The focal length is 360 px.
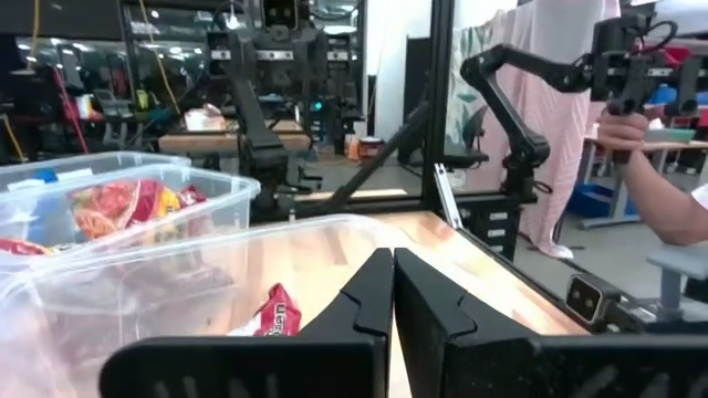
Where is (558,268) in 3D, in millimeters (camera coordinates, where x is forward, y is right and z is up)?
(2392, 1350, -445)

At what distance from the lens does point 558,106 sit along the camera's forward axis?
2391 mm

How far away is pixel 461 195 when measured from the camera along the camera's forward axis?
2.848ft

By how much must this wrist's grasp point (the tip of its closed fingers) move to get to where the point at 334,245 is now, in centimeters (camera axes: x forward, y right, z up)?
(22.3, -3.1, -2.2)

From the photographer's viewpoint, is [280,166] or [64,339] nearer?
[64,339]

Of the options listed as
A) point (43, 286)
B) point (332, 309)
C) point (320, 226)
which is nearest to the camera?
point (332, 309)

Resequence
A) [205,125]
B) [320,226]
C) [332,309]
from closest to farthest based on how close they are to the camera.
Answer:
[332,309]
[320,226]
[205,125]

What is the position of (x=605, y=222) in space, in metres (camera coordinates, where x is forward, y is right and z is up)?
(3.200, 2.241, -0.188)

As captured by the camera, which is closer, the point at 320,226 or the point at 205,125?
the point at 320,226

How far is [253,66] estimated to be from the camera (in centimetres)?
46.5

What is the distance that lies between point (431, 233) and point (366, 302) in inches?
25.55

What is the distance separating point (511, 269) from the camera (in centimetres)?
56.3

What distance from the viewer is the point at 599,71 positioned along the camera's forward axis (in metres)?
0.589

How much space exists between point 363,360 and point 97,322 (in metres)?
0.291

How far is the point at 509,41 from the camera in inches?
111.79

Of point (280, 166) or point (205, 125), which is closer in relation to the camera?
point (280, 166)

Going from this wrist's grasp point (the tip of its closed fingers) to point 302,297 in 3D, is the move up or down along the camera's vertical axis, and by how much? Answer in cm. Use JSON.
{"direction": "down", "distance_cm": 6.6}

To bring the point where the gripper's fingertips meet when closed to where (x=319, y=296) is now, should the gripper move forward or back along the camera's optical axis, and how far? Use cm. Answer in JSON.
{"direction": "forward", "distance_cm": 21.4}

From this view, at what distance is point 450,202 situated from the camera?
0.758m

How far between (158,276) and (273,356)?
277 millimetres

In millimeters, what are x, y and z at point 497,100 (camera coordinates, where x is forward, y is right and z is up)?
(837, 328, 240)

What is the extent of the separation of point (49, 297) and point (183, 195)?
0.150 metres

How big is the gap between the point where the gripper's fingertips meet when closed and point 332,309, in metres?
0.045

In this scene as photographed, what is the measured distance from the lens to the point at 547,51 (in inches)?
97.00

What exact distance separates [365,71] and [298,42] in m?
4.681

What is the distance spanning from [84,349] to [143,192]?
142 mm

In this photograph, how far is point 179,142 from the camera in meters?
1.888
